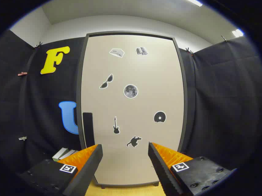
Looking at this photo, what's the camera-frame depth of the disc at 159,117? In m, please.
0.319 m
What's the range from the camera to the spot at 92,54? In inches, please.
12.4 in
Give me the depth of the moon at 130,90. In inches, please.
12.5 in
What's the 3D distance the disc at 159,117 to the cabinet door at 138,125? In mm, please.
79 mm
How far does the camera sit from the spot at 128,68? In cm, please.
32.1 cm
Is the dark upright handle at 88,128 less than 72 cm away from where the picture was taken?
Yes
